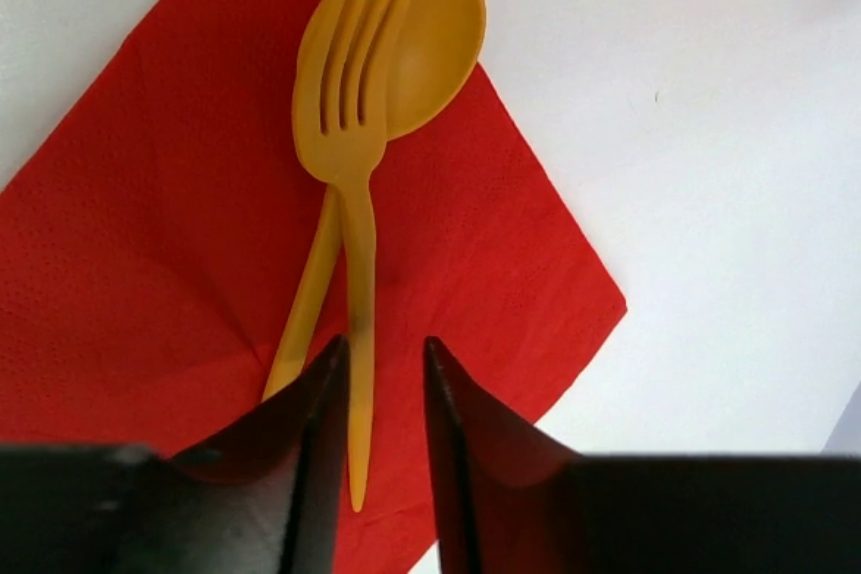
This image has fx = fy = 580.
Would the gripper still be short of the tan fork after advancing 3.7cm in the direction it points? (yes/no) no
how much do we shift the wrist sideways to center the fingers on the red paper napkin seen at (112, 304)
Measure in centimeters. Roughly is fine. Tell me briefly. Should be 6cm left.
